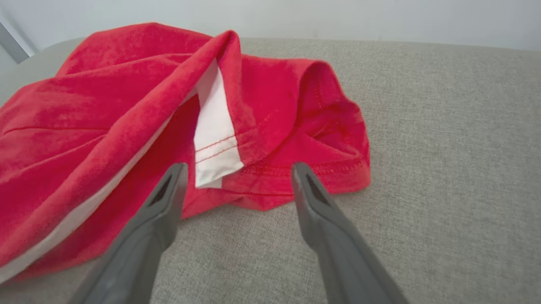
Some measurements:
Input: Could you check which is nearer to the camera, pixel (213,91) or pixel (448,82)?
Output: That's pixel (213,91).
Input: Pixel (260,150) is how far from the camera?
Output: I'd estimate 13.3 cm.
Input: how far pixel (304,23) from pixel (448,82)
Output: I get 28.8 cm.
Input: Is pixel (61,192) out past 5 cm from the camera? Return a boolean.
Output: true
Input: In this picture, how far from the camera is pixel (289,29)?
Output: Pixel (289,29) sits about 44.9 cm away.
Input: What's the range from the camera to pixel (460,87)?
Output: 19.8 cm from the camera.
